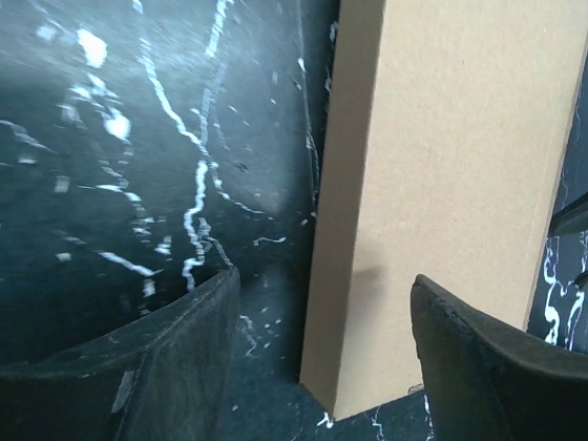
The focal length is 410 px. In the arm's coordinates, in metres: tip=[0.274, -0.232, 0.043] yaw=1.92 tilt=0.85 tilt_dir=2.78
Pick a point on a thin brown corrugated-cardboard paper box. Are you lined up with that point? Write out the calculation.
Thin brown corrugated-cardboard paper box: at (458, 67)
Going straight down, the gripper lands at: (284, 261)
Gap right in the image ≈ 0.059 m
Gap up in the image ≈ 0.077 m
Image right, in the arm's axes = (cos(yaw), sin(yaw)) = (cos(1.92), sin(1.92)) = (-0.342, 0.940)
Image up, in the arm's axes = (-sin(yaw), cos(yaw)) = (-0.940, -0.342)
Move = gap right × image right + gap up × image up = 0.059 × (-0.342, 0.940) + 0.077 × (-0.940, -0.342) = (-0.093, 0.029) m
Goal = tip + move = (0.274, -0.232) + (-0.093, 0.029) = (0.181, -0.203) m
Distance to move = √((-0.093)² + 0.029²) = 0.097 m
Lined up (within 0.02 m)? 0.097 ≥ 0.02, so no
